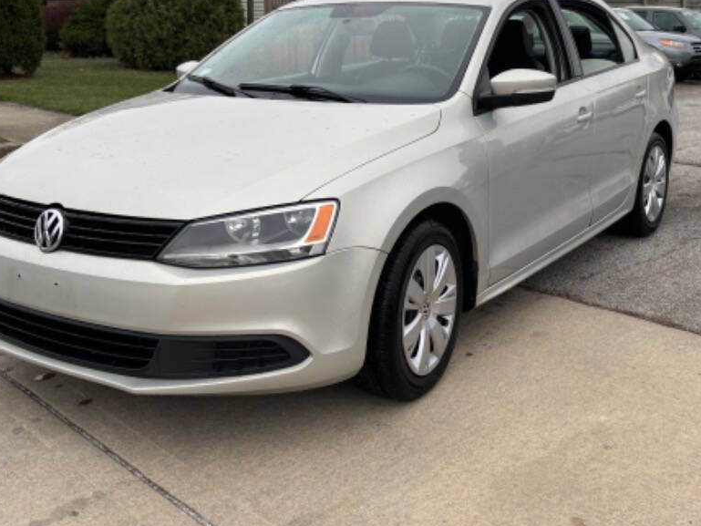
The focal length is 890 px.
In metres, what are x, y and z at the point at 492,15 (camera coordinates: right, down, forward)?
(0.69, -1.20, 4.25)

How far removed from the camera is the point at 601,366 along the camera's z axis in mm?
4017

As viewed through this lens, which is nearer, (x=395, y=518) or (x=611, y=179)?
(x=395, y=518)

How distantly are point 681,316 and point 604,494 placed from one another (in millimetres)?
1856

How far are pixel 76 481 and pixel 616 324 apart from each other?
271 centimetres

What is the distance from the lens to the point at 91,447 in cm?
331

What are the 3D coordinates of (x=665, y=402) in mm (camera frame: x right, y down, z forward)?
(1269, 558, 3649)

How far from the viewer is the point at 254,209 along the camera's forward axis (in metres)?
3.01

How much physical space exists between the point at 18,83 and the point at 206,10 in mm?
3705

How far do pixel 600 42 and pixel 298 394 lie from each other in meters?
3.03

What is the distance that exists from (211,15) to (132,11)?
180cm

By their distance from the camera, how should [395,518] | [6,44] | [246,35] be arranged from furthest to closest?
[6,44], [246,35], [395,518]

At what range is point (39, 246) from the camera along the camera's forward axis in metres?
3.22

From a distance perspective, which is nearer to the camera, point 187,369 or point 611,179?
point 187,369

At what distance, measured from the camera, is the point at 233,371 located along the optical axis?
3.07 metres

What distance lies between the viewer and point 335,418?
3539mm

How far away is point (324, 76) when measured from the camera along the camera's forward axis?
424cm

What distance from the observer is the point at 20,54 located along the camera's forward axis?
52.2ft

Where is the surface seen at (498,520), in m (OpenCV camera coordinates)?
(0.46, 0.81, 2.88)

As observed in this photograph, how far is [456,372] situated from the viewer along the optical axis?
396 cm

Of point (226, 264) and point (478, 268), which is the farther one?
point (478, 268)

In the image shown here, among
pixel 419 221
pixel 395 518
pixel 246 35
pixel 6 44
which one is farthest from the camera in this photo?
pixel 6 44

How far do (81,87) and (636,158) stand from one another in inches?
439
